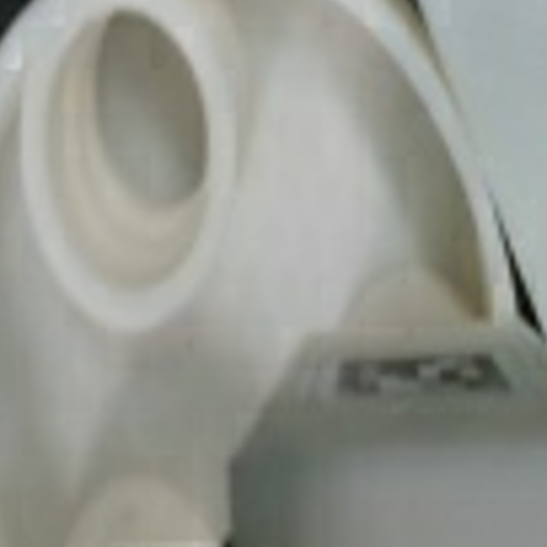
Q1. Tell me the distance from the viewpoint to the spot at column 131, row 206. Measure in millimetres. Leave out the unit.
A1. 158

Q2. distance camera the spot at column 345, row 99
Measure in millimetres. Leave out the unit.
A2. 151

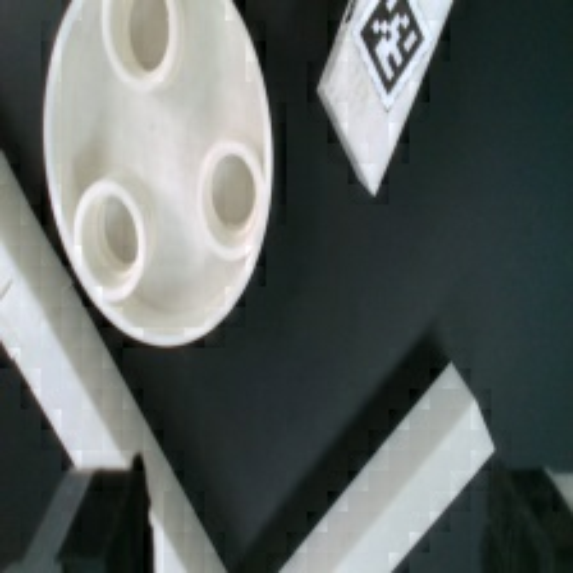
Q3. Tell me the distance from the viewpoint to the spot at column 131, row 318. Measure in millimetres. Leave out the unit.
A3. 196

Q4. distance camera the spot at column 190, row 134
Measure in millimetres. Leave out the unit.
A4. 202

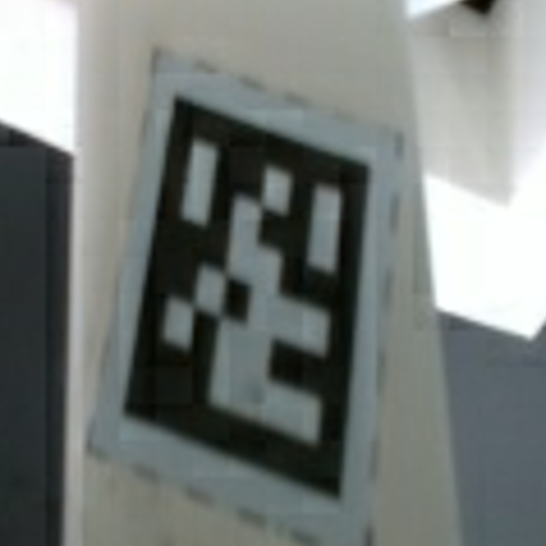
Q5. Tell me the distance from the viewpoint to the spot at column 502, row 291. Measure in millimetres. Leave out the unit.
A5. 152

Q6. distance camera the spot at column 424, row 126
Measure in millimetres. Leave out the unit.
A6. 140

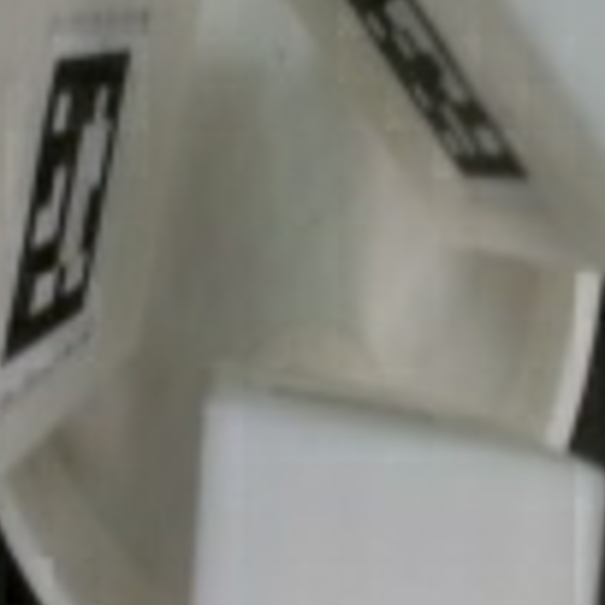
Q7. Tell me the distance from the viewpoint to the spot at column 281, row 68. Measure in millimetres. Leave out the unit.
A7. 158

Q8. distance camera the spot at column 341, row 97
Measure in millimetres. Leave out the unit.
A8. 159

